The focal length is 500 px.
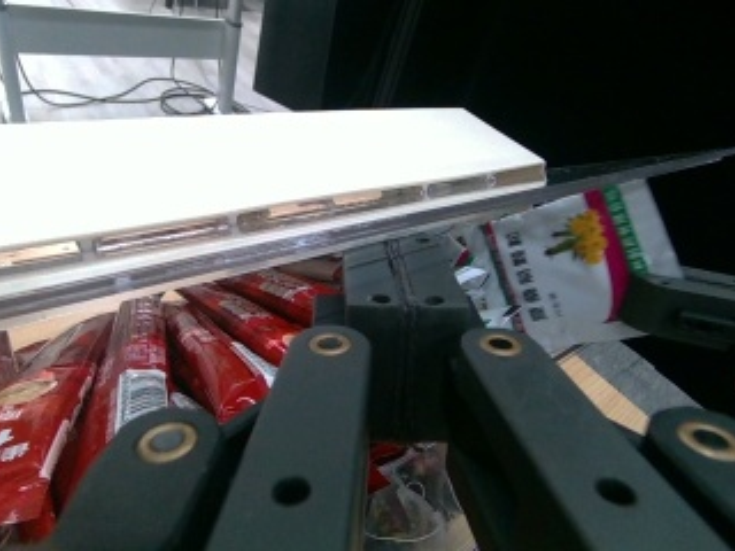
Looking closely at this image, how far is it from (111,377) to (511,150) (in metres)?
0.218

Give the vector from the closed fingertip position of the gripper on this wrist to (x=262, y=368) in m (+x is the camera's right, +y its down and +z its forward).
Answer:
(-0.034, 0.022, 0.015)

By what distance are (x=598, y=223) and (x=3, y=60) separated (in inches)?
72.70

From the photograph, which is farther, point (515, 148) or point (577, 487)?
point (515, 148)

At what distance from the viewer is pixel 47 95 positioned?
1854 millimetres

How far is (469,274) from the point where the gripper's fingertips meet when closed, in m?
0.124

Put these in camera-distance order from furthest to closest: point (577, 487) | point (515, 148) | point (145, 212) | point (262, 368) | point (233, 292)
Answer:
point (515, 148) > point (233, 292) > point (145, 212) > point (262, 368) > point (577, 487)

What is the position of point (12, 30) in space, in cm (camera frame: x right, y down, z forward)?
(-105.9, -73.0, 144.5)

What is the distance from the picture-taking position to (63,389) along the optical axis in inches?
4.94

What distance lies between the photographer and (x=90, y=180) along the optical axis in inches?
5.98

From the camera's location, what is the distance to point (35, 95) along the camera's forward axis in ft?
6.002

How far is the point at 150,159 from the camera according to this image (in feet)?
0.554

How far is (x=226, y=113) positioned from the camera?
209.9 cm

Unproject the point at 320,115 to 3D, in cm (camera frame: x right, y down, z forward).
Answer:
(-2.2, -7.5, 23.3)

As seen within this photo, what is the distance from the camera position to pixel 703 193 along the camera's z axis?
1.058m

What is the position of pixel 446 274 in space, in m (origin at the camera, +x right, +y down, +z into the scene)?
(0.016, 0.000, 0.103)

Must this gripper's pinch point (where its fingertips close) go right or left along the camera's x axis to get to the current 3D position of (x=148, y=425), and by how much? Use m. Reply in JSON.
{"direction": "left", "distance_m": 0.034}

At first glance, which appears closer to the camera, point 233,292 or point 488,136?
point 233,292

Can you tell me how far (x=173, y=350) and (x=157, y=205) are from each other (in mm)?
49

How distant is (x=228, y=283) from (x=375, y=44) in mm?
1625

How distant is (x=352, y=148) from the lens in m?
0.217

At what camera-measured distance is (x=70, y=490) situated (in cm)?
10.3

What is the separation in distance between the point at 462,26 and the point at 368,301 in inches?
57.37

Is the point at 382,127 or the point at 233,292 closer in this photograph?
the point at 233,292

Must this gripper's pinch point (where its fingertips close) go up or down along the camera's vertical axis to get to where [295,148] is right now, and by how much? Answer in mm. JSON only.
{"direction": "up", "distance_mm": 54}

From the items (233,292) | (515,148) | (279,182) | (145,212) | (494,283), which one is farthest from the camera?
(515,148)

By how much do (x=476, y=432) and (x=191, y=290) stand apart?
161 mm
